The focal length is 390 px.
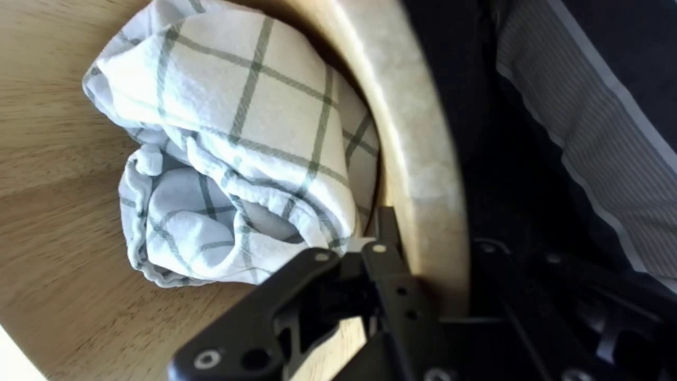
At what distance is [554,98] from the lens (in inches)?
17.40

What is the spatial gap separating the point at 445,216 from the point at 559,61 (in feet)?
1.317

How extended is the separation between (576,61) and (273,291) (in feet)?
1.453

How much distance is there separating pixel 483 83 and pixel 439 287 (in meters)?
0.400

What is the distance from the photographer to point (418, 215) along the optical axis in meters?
0.119

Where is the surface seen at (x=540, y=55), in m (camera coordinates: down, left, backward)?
(-0.154, -0.226, -0.441)

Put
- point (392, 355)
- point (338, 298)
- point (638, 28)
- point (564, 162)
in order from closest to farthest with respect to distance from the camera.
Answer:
point (392, 355) < point (338, 298) < point (638, 28) < point (564, 162)

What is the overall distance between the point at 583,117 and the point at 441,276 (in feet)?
1.303

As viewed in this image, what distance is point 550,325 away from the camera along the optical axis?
0.283 ft

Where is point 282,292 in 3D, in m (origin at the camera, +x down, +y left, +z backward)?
(0.027, 0.016, -0.103)

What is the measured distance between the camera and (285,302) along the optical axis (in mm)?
100

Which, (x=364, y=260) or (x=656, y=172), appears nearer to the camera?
(x=364, y=260)

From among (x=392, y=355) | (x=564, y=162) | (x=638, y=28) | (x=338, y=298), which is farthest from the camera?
(x=564, y=162)

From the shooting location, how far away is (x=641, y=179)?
39.7cm

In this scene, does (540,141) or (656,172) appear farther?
(540,141)

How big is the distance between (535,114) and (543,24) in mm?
101

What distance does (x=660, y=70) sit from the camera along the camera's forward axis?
370 mm

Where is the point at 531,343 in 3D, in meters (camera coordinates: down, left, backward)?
(0.031, -0.039, -0.080)

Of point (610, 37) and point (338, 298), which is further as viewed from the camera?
point (610, 37)

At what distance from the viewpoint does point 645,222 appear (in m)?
0.407

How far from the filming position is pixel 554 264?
120 millimetres

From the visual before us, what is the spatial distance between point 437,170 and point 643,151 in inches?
15.25

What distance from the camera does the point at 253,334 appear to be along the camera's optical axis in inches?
3.50
